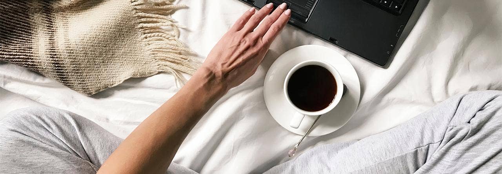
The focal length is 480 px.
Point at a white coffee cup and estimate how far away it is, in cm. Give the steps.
Pixel: (324, 110)
Edges: (290, 125), (331, 65)
Size in the image = sqrt((331 - 290)^2 + (125 - 65)^2) = 73 px
Real size ≈ 10.7 cm
Depth = focal length * real size / size in the image = 480 * 10.7 / 73 = 70.4 cm
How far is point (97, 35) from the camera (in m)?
0.74
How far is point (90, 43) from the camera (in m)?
0.75
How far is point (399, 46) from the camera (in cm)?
74.3
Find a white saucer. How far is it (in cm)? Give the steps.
Pixel: (288, 110)
Edges: (264, 82), (358, 99)
Size in the image = sqrt((358 - 264)^2 + (99 - 82)^2) = 96 px
Real size ≈ 14.7 cm
Depth = focal length * real size / size in the image = 480 * 14.7 / 96 = 73.5 cm
